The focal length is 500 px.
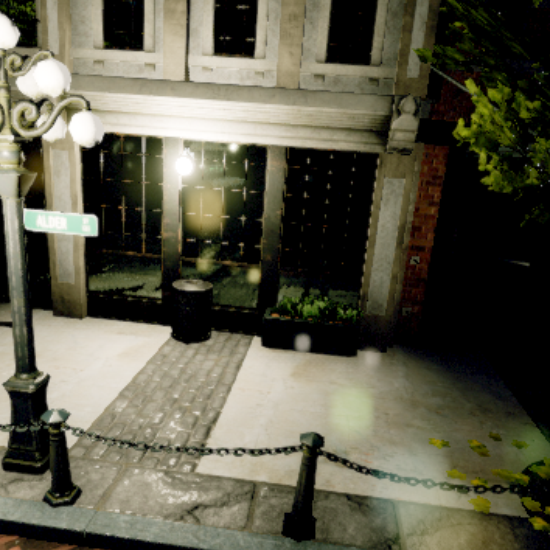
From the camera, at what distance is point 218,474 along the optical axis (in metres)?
4.53

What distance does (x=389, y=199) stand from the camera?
24.0ft

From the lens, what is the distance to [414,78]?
22.5 feet

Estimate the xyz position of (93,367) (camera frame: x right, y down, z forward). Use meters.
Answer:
(-2.40, 1.24, 6.52)

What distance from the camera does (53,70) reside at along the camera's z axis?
3.61 meters

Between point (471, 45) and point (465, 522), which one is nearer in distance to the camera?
point (471, 45)

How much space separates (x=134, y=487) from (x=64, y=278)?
4.82 metres

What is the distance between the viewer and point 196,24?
7.20 meters

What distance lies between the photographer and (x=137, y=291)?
8.22m

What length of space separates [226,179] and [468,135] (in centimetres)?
365

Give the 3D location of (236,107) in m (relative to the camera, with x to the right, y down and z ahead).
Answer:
(-0.53, -2.28, 7.00)

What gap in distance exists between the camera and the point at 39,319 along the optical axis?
8.10 m

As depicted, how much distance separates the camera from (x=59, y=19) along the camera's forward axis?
7202mm

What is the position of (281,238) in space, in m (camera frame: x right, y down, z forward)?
(0.11, -0.54, 7.73)

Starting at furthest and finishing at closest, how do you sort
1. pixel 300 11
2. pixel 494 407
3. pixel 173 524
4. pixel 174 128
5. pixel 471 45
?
1. pixel 174 128
2. pixel 300 11
3. pixel 494 407
4. pixel 173 524
5. pixel 471 45

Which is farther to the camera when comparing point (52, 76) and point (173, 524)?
point (173, 524)

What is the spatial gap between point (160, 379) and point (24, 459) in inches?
84.9

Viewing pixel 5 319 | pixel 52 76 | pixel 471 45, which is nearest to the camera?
pixel 471 45

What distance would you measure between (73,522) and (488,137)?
5104 millimetres

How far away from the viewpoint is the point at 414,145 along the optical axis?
6.84m

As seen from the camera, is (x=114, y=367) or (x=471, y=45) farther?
(x=114, y=367)

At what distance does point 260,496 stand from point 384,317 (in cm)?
404

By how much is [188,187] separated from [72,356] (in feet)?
9.88
